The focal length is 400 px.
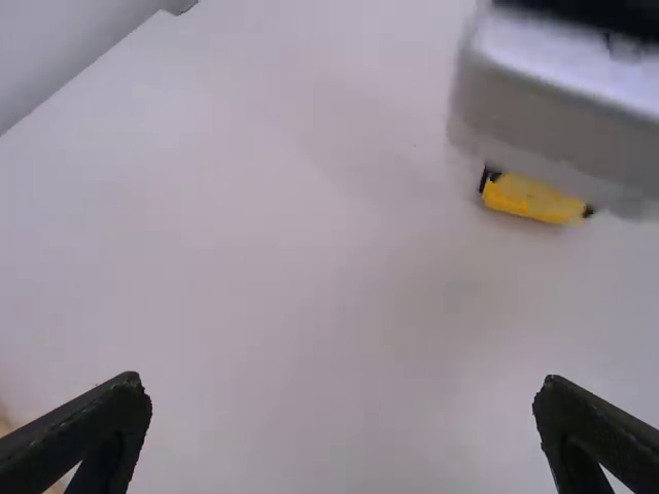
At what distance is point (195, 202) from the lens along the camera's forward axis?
304 mm

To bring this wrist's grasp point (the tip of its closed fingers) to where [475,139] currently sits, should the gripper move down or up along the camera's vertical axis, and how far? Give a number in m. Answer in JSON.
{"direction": "up", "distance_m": 0.055}

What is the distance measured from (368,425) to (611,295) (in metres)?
0.164

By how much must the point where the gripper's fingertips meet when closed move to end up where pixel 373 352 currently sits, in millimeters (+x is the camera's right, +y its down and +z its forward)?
(20, 26, 146)

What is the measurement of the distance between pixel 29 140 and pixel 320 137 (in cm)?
26.6

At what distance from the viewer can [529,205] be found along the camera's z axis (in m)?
0.250

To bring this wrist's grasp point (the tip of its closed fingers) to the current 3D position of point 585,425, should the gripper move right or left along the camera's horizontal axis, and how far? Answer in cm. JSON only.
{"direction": "right", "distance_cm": 4.7}

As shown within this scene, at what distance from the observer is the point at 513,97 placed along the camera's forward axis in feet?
0.198

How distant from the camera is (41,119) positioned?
0.365 metres

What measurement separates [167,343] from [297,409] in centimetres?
9.6

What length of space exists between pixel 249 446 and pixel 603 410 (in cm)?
20.0

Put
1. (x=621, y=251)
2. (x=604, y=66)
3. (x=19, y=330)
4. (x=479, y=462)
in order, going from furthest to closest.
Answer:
(x=19, y=330) → (x=621, y=251) → (x=479, y=462) → (x=604, y=66)

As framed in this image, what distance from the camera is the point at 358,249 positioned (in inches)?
10.68

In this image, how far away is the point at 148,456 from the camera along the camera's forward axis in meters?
0.230

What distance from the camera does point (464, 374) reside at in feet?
0.753

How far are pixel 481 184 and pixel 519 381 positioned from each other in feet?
0.415

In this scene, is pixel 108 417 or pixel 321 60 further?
pixel 321 60

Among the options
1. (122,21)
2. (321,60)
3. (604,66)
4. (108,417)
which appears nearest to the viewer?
(604,66)

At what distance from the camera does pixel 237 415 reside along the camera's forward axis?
0.770 ft

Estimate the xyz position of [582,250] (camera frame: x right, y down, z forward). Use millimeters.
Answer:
(154, 0, 253)

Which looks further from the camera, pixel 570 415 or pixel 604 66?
pixel 570 415

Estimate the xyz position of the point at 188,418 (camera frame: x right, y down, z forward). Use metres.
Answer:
(-0.089, 0.099, 0.237)

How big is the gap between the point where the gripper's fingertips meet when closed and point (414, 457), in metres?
0.148

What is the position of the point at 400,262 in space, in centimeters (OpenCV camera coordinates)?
(4.0, 0.8, 26.4)

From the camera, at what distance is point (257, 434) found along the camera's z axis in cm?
22.9

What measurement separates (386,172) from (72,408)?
9.97 inches

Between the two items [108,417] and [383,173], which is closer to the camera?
[108,417]
